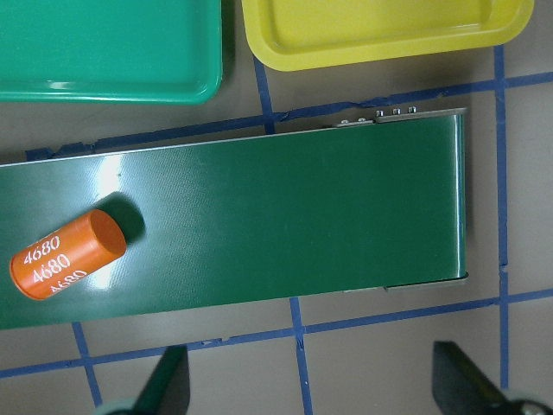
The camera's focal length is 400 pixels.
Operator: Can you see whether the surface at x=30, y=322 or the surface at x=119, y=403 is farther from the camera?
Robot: The surface at x=119, y=403.
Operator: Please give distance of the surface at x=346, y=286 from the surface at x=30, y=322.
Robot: Approx. 0.298 m.
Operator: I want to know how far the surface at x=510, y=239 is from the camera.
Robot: Approx. 0.442 m.
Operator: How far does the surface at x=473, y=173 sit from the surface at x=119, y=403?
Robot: Approx. 0.480 m.
